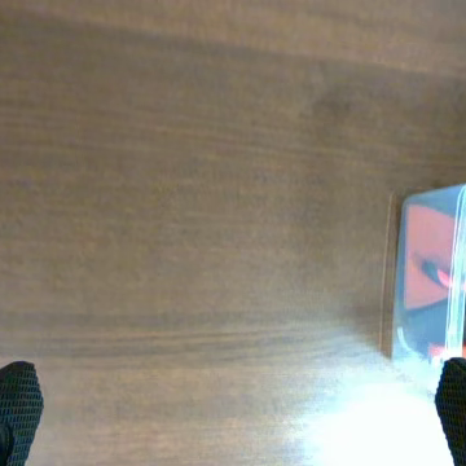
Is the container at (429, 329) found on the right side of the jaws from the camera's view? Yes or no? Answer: Yes.
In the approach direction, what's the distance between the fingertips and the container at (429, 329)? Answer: Around 21.2 cm.
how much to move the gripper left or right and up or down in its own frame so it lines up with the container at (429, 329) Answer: 15.9 cm right, 15.6 cm down.
